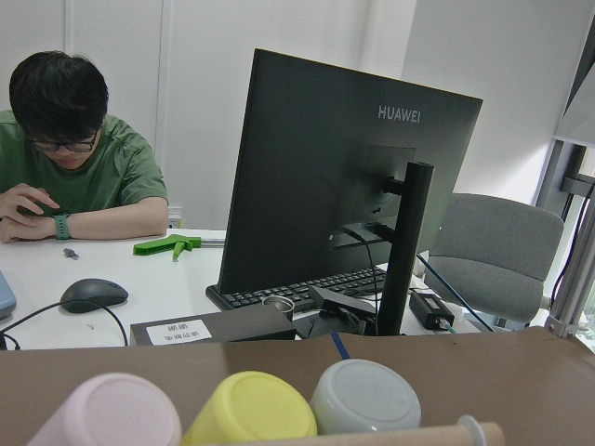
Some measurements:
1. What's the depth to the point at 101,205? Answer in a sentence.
The point at 101,205 appears at a camera distance of 1.144 metres.
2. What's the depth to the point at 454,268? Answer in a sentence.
The point at 454,268 appears at a camera distance of 1.611 metres.
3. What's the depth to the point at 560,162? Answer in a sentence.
The point at 560,162 appears at a camera distance of 2.143 metres.
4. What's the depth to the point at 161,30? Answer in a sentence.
The point at 161,30 appears at a camera distance of 2.080 metres.
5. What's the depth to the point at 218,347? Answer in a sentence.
The point at 218,347 appears at a camera distance of 0.521 metres.
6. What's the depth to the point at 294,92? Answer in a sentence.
The point at 294,92 appears at a camera distance of 0.522 metres.
